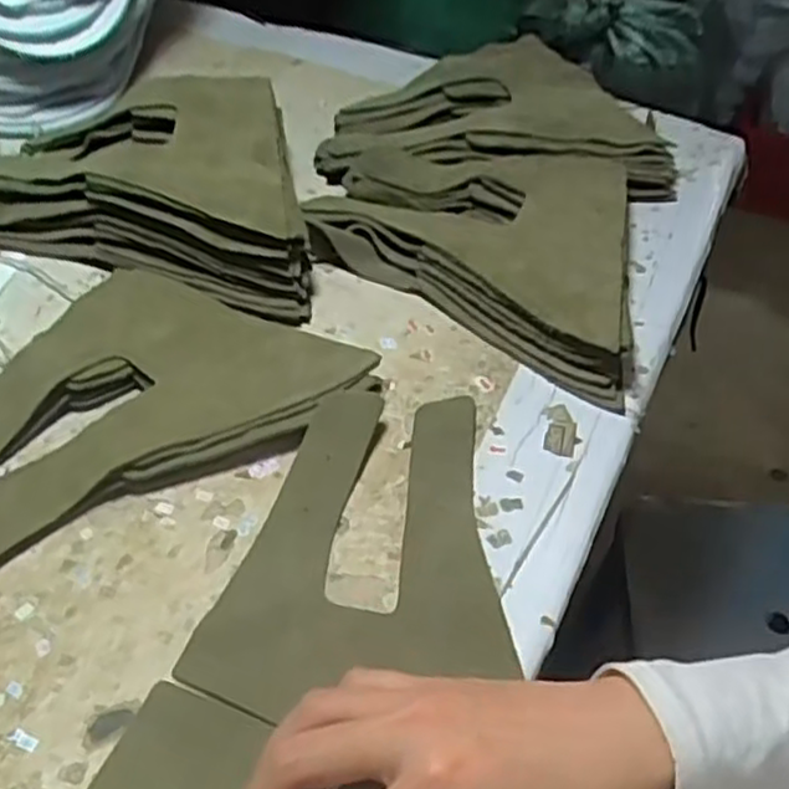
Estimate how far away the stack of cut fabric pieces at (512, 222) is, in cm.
53.1
